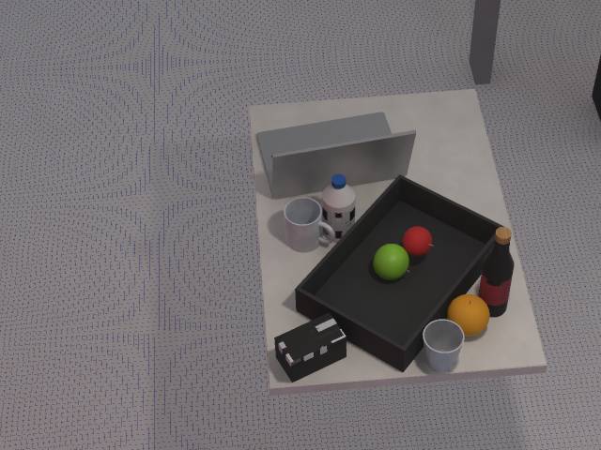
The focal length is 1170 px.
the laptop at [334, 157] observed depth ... 8 ft
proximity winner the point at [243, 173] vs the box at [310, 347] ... The box at [310, 347]
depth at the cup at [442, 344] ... 8 ft
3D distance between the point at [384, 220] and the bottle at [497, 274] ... 1 ft
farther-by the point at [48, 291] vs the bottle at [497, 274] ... 4 ft
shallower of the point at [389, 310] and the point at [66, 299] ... The point at [389, 310]
